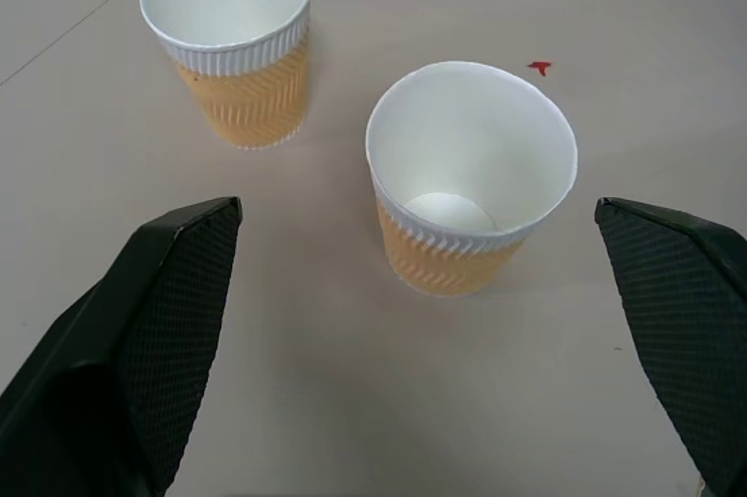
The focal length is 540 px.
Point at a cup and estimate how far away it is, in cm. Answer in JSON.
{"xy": [224, 3], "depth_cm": 26.2}
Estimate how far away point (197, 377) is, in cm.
8.1
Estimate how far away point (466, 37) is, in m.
0.326
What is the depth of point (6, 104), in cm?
31.4
